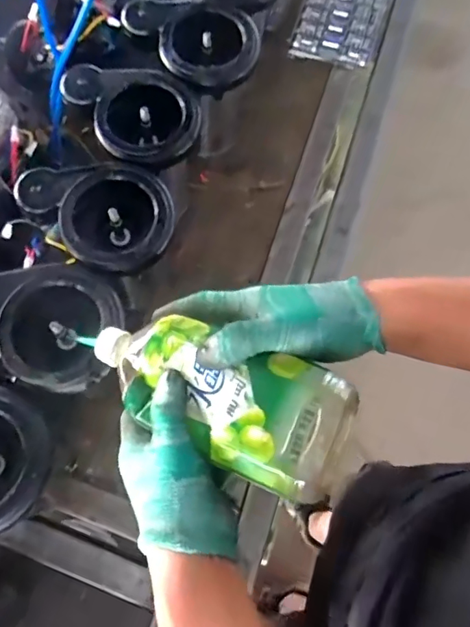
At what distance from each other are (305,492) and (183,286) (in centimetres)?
46.9

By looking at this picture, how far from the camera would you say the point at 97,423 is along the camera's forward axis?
60.7cm

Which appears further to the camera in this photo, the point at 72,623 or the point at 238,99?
the point at 238,99

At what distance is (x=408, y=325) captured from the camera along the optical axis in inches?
14.99

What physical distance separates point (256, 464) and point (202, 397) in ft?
0.20

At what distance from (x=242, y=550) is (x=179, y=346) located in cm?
31.9

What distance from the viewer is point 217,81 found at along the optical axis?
562mm

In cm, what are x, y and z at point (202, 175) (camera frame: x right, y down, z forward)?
(-4.8, -20.2, 70.9)

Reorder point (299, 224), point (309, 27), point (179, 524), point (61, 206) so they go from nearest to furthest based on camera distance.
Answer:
point (179, 524) < point (61, 206) < point (299, 224) < point (309, 27)

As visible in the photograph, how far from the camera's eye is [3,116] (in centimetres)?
61.8

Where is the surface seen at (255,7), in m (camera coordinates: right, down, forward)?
(0.025, -0.387, 0.610)

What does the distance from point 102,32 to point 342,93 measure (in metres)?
0.40

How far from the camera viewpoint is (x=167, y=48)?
1.812 ft

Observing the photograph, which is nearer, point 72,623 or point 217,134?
point 72,623

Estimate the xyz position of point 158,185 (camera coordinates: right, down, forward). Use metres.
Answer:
(-0.081, -0.135, 0.507)

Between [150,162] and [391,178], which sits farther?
[391,178]

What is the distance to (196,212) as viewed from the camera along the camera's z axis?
27.29 inches

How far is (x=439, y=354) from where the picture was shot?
0.40 metres

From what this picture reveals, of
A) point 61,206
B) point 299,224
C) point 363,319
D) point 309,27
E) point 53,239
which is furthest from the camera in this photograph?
point 309,27

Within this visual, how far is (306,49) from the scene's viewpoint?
0.77 metres

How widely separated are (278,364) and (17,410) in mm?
242

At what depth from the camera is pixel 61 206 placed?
1.600 ft
